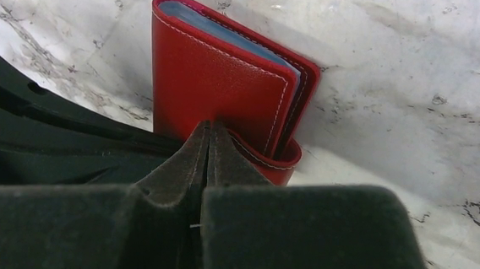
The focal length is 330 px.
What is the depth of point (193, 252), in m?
0.064
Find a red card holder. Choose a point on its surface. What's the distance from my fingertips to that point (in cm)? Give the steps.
Where the fingertips would meet: pixel (213, 129), depth ~ 14.9 cm
Red card holder: pixel (208, 78), depth ~ 13.8 cm
Forward = object depth - fingertip depth = 13.8 - 14.9 = -1.1 cm
Right of the fingertips ~ -0.2 cm
Down from the fingertips ~ -2.2 cm
Distance = sqrt(forward**2 + right**2 + down**2) = sqrt((-1.1)**2 + (-0.2)**2 + (-2.2)**2) = 2.5 cm
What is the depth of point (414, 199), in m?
0.129
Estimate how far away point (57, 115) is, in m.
0.150
